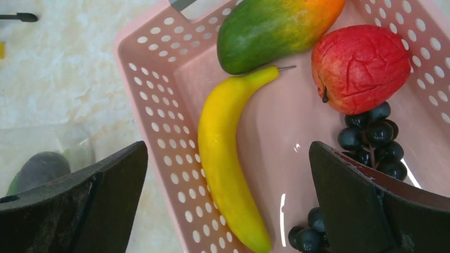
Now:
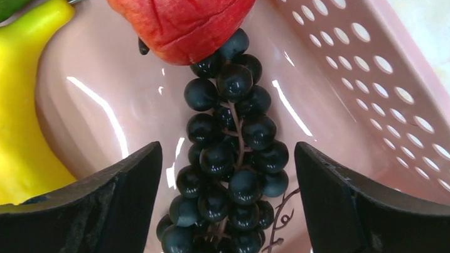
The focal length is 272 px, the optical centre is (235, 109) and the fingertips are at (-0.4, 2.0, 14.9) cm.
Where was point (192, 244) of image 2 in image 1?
[319, 242]
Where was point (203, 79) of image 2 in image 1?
[353, 128]
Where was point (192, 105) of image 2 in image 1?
[342, 144]
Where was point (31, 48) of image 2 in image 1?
[251, 89]
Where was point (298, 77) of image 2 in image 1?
[427, 149]
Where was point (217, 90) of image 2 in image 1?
[362, 138]
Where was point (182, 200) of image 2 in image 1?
[317, 210]
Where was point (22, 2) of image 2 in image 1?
[257, 65]
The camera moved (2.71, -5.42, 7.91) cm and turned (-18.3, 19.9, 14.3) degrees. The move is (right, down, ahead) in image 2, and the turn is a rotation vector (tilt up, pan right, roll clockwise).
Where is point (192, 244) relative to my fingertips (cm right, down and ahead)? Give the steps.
Same point in image 1: (319, 242)
Lens distortion: small
Corrected for the turn = (319, 242) rotated by (18.3, -19.9, -14.3) degrees = (235, 132)
Shift in y = 132 − 244 = -112 px
Pixels from centre = 132 − 109 = 23 px
Depth = (focal length × move down − pixels from centre × move ahead) ÷ shift = (272 × (-5.42) − 23 × 7.91) ÷ (-112) = (-1474.24 − 181.93) ÷ (-112) = -1656.17 ÷ (-112) = 14.8 cm
Right of the camera = (x − centre x) × depth ÷ focal length = (192 − 235) × 14.8 ÷ 272 = -2.3 cm
Down from the camera = (y − centre y) × depth ÷ focal length = (244 − 109) × 14.8 ÷ 272 = 7.3 cm
Offset = (right, down, depth) − fingertips = (-2.3, 7.3, 14.8) − (-0.4, 2.0, 14.9) = (-1.9, 5.3, -0.1) cm
Is that point where the fingertips would close? no
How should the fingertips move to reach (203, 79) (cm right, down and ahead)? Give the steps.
Same point in image 1: (353, 128)
Lens distortion: small
Corrected for the turn = (353, 128) rotated by (18.3, -19.9, -14.3) degrees = (245, 24)
Shift in y = 24 − 79 = -55 px
Pixels from centre = 24 − 109 = -85 px
Depth = (focal length × move down − pixels from centre × move ahead) ÷ shift = (272 × (-5.42) − (-85) × 7.91) ÷ (-55) = (-1474.24 − (-672.35)) ÷ (-55) = -801.89 ÷ (-55) = 14.6 cm
Right of the camera = (x − centre x) × depth ÷ focal length = (203 − 235) × 14.6 ÷ 272 = -1.7 cm
Down from the camera = (y − centre y) × depth ÷ focal length = (79 − 109) × 14.6 ÷ 272 = -1.6 cm
Offset = (right, down, depth) − fingertips = (-1.7, -1.6, 14.6) − (-0.4, 2.0, 14.9) = (-1.3, -3.6, -0.3) cm
Is that point where the fingertips would close? no
